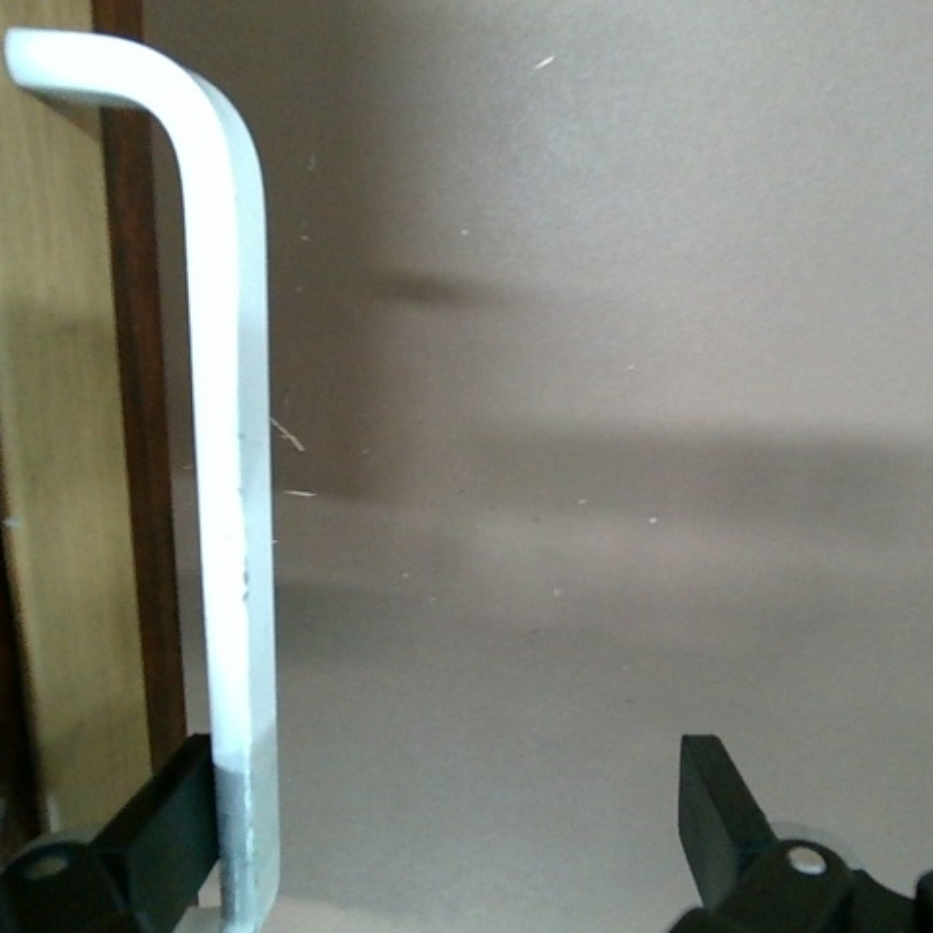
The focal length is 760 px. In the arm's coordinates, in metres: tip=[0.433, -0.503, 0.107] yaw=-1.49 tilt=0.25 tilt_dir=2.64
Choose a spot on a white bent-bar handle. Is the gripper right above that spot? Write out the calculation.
White bent-bar handle: pixel (96, 69)
Going straight down, the gripper lands at: (525, 552)
Gap right in the image ≈ -0.048 m
Gap up in the image ≈ 0.134 m
Image right, in the arm's axes = (cos(yaw), sin(yaw)) = (cos(-1.49), sin(-1.49)) = (0.081, -0.997)
Image up, in the arm's axes = (-sin(yaw), cos(yaw)) = (0.997, 0.081)
Move = gap right · image right + gap up · image up = -0.048 · (0.081, -0.997) + 0.134 · (0.997, 0.081) = (0.130, 0.059) m
Target = tip + move = (0.433, -0.503) + (0.130, 0.059) = (0.563, -0.444) m
Distance to move = √(0.130² + 0.059²) = 0.143 m
Lined up (within 0.02 m)? 0.143 ≥ 0.02, so no
